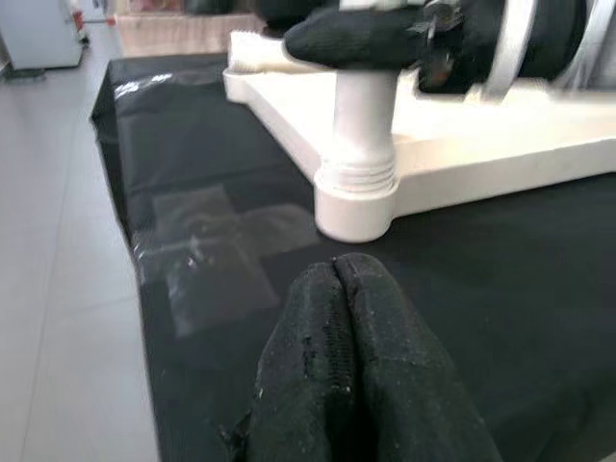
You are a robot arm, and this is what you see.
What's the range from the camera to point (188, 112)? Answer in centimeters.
46.5 cm
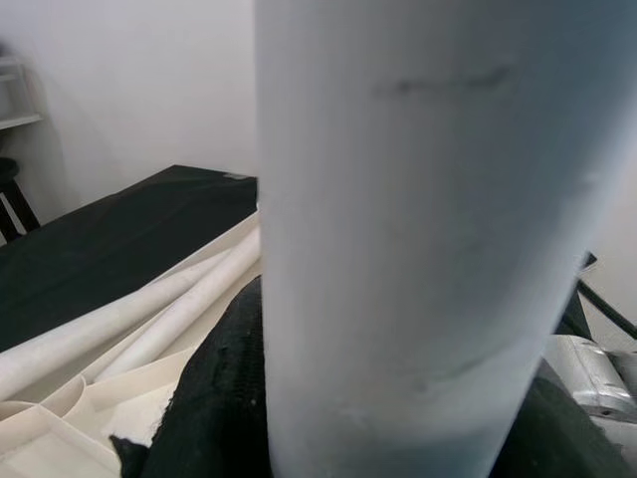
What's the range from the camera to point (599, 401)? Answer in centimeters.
21.8 cm
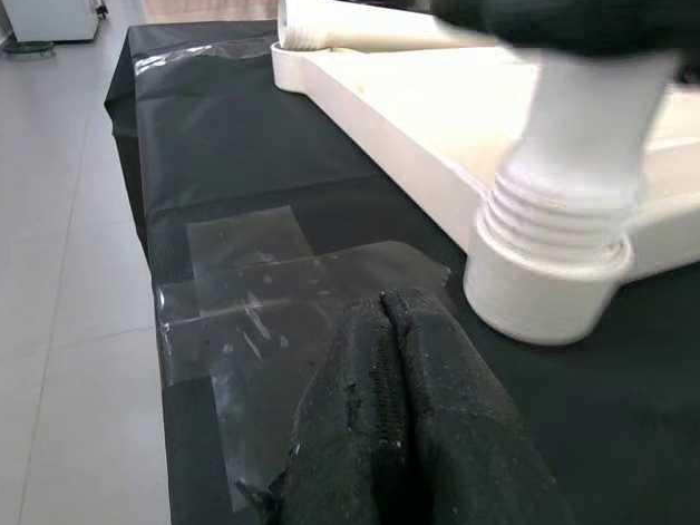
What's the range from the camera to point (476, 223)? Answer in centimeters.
19.3 cm
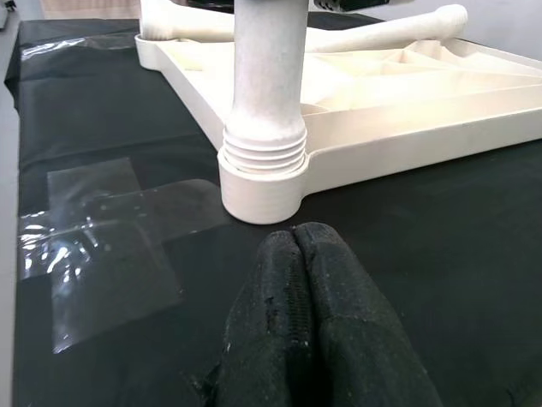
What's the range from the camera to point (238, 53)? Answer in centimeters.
17.7 cm
